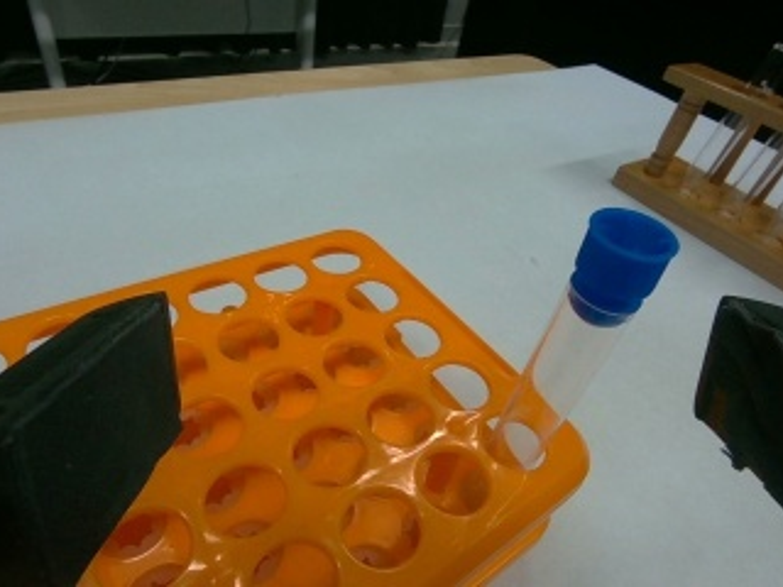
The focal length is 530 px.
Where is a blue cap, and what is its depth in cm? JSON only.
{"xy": [630, 245], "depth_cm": 9.7}
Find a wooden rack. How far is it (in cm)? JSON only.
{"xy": [647, 177], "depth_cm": 37.0}
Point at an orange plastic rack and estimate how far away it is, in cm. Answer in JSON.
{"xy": [331, 483], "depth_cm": 13.2}
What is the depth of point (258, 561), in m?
0.11
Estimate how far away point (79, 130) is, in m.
0.33
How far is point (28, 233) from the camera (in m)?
0.25
